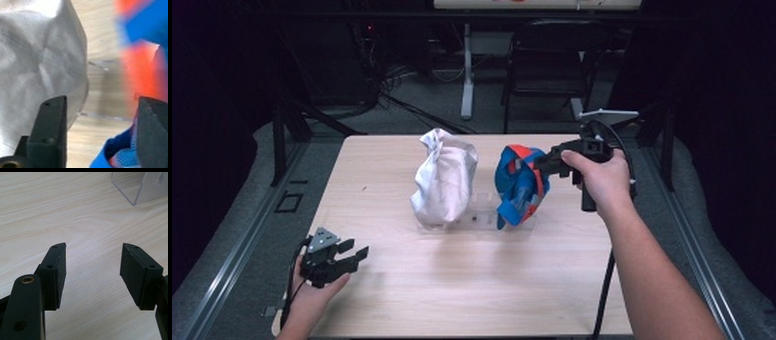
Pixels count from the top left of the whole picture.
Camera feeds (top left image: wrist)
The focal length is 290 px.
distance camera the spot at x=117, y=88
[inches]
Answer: 15.8 in.
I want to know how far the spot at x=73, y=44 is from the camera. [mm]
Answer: 275 mm.
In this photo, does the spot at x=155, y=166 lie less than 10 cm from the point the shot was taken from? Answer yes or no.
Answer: Yes.
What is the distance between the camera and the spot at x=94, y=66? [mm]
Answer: 435 mm.
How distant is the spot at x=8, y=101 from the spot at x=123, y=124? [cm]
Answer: 19.0 cm.
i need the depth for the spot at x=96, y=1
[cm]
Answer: 45.4 cm.
